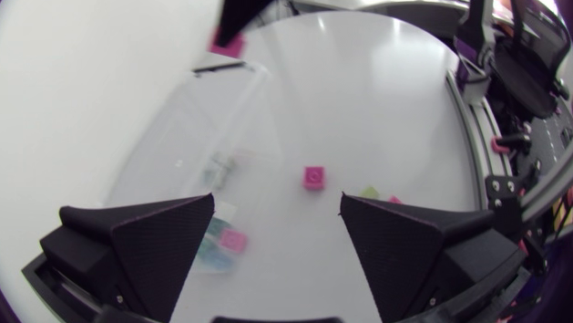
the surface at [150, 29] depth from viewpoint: 20.1 inches
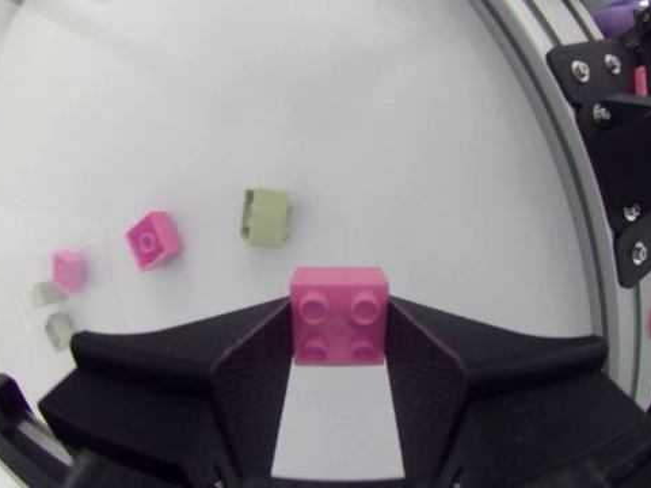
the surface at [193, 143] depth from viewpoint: 7.8 inches
